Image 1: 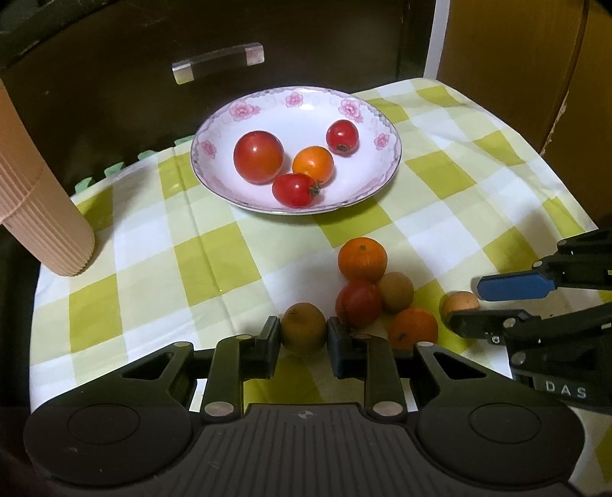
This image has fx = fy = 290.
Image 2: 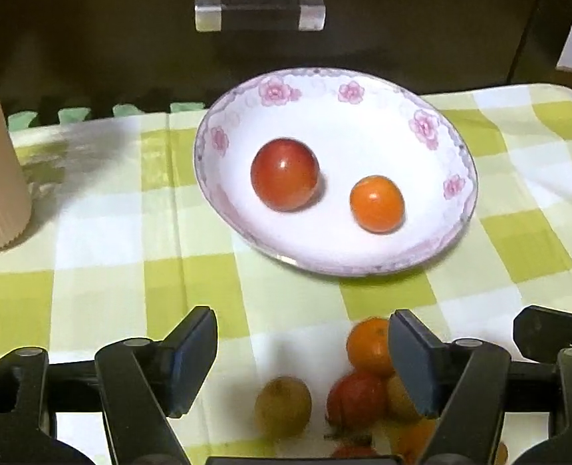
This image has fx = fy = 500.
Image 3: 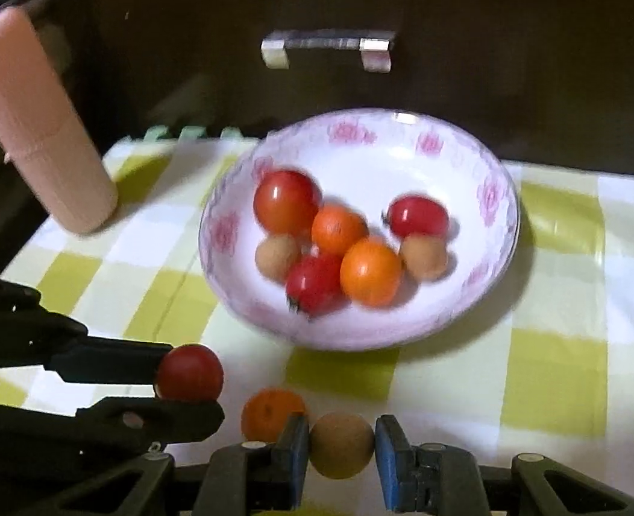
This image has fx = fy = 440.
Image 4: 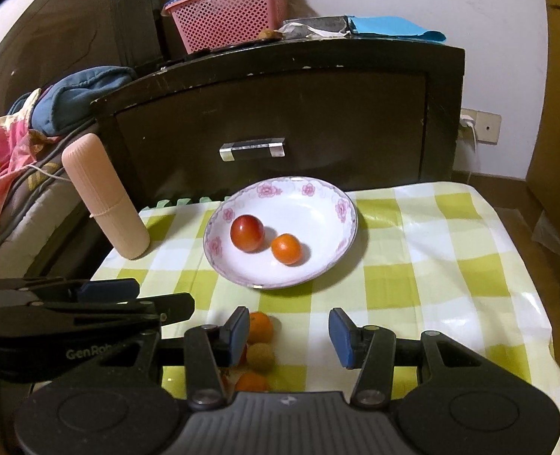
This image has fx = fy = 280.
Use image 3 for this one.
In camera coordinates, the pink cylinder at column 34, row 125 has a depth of 0.26 meters.
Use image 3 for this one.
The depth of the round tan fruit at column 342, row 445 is 0.14 meters.
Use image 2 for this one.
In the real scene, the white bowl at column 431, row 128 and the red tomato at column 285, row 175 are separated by 0.13 meters, point to point.
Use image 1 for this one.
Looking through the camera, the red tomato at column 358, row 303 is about 0.17 meters away.
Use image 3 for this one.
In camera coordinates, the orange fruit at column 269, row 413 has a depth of 0.20 meters.
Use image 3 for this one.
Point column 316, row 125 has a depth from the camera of 0.32 meters.
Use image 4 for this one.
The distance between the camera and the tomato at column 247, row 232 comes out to 0.32 meters.
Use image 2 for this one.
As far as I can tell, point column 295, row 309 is 0.28 meters from the camera.
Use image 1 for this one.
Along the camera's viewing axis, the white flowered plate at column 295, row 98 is 0.28 meters out.
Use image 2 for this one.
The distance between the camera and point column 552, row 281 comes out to 0.30 meters.
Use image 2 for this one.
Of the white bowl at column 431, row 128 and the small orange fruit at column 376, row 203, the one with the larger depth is the white bowl.
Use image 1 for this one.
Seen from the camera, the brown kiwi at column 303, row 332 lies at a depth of 0.14 meters.
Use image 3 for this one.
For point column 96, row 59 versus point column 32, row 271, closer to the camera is point column 32, row 271.
